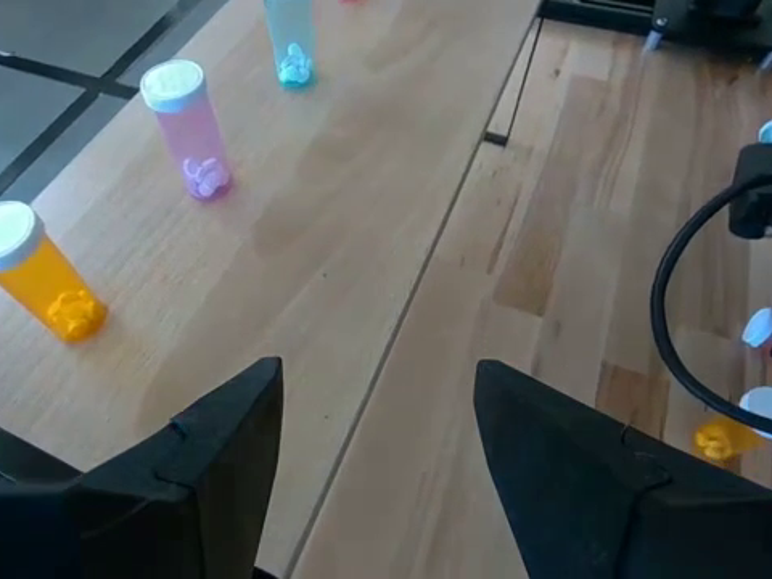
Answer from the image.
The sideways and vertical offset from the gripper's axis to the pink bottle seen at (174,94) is 7.7 cm to the left and 6.0 cm up.
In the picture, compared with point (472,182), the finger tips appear lower.
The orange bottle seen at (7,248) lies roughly 13.7 cm from the fingertips.
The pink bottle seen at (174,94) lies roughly 15.8 cm from the fingertips.
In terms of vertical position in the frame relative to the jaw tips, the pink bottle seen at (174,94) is further up.
